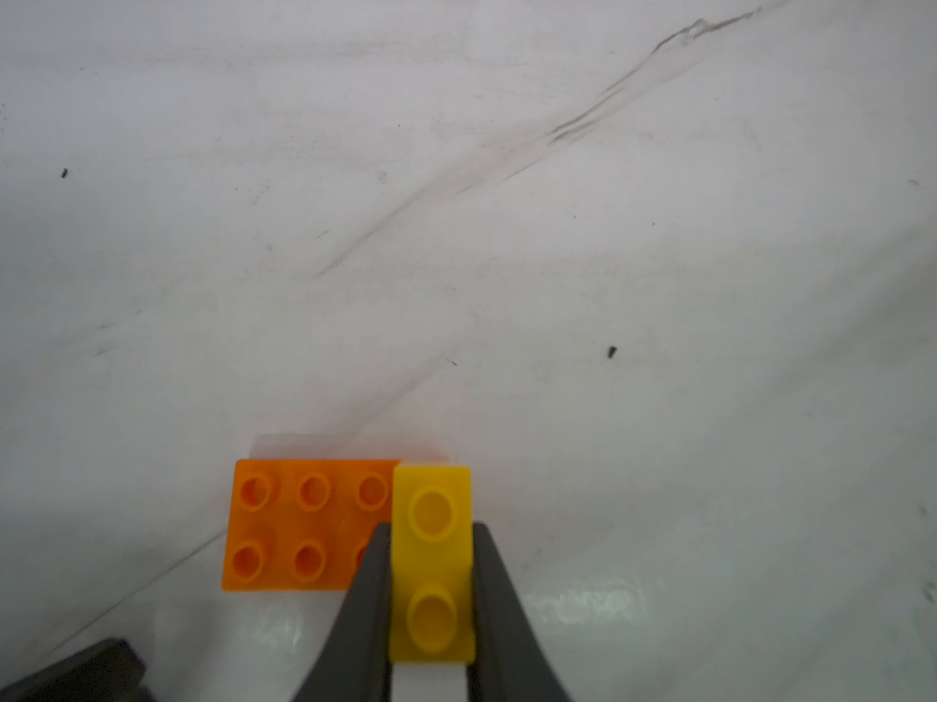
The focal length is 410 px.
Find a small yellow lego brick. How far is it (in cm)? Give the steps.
Position in the image: (432, 627)
Edges: (391, 564), (471, 565)
Span in pixels = sqrt((471 - 391)**2 + (565 - 564)**2) = 80 px
Actual span ~ 1.6 cm
Distance from the camera = focal length * actual span / span in pixels = 410 * 1.6 / 80 = 8.2 cm
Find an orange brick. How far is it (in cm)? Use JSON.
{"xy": [306, 513], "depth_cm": 10.9}
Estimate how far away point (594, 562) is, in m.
0.12
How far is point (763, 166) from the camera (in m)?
0.16
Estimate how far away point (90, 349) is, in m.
0.13
